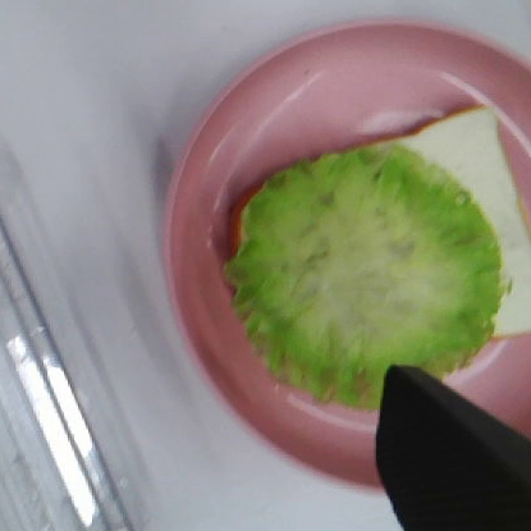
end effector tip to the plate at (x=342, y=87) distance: 21.4cm
